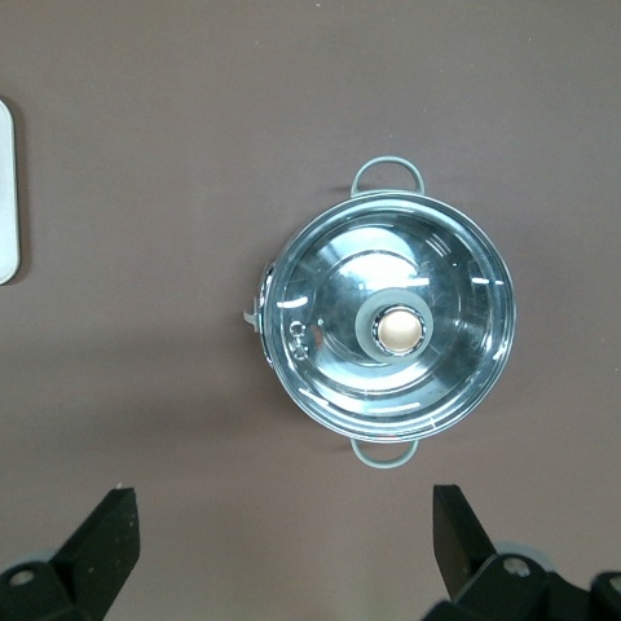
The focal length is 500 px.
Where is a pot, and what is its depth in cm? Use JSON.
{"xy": [383, 316], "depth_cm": 42.6}
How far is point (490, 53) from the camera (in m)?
0.577
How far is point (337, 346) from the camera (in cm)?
55.8
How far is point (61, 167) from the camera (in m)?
0.582
